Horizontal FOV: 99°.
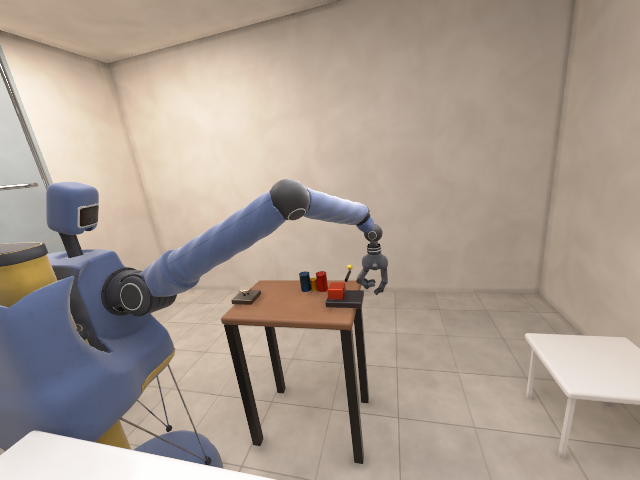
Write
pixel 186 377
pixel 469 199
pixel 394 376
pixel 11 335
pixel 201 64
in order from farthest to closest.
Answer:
pixel 201 64
pixel 469 199
pixel 186 377
pixel 394 376
pixel 11 335

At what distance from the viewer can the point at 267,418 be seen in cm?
160.2

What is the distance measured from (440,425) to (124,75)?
405.8 centimetres

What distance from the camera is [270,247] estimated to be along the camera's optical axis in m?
3.066

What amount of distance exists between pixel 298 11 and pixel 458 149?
5.869ft

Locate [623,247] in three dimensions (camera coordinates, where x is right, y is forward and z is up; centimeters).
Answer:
(175.2, 158.2, -4.3)

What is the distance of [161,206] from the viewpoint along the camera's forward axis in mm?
3251

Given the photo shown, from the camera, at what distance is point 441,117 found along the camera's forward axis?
2300 mm

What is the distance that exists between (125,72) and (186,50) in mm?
775

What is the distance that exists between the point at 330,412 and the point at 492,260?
1986 millimetres

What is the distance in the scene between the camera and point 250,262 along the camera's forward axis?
3.189 meters

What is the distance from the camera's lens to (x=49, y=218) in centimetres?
81.4

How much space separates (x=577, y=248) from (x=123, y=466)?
2.696 meters

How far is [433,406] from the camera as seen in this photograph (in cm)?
155.4

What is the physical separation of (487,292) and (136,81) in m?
4.139

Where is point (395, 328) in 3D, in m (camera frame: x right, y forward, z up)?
(0.627, 2.275, -0.735)

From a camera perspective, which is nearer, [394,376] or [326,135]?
[394,376]

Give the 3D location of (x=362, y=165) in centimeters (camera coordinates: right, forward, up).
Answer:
(39.8, 256.7, 69.8)

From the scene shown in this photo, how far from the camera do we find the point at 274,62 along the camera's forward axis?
2.481m

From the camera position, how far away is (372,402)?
1624mm

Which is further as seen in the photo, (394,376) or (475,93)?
(475,93)

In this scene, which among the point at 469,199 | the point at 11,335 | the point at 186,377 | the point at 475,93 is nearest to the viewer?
the point at 11,335

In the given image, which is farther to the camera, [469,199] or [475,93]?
[469,199]
